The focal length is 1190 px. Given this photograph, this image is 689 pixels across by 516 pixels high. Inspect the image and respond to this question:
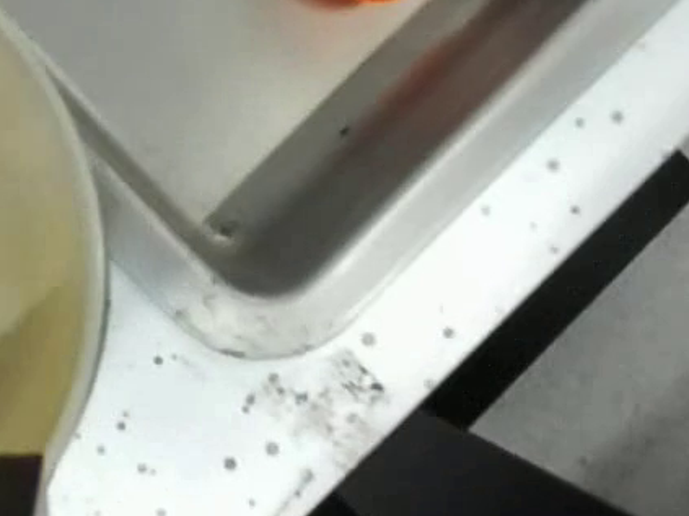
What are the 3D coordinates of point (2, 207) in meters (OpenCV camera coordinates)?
(-0.061, -0.009, 0.209)

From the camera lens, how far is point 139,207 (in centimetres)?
27.1

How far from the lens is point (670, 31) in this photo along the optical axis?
0.30 m

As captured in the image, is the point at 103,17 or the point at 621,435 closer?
the point at 103,17

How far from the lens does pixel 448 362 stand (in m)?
0.29

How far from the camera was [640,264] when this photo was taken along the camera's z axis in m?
0.95

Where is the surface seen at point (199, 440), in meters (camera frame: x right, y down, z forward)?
(-0.034, 0.042, 0.274)

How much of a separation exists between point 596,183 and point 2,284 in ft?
0.49

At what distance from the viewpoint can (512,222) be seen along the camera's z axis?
29.3 centimetres

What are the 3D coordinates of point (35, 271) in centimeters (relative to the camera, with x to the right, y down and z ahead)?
(-5.5, 0.2, 20.9)

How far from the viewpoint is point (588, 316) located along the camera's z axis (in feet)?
3.10

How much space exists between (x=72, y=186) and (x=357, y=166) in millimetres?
130

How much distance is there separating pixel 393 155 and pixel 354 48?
0.06 m

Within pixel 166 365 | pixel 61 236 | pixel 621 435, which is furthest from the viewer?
pixel 621 435

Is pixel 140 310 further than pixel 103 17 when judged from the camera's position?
No

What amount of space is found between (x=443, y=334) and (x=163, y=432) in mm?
70

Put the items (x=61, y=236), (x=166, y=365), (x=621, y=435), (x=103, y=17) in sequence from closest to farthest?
1. (x=61, y=236)
2. (x=166, y=365)
3. (x=103, y=17)
4. (x=621, y=435)

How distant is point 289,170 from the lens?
0.34m

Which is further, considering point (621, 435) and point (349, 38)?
point (621, 435)

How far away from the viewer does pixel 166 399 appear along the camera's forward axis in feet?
0.89

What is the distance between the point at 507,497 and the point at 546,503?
0.03 metres

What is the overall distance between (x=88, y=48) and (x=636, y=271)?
686 millimetres

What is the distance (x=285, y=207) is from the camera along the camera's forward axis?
0.33 metres
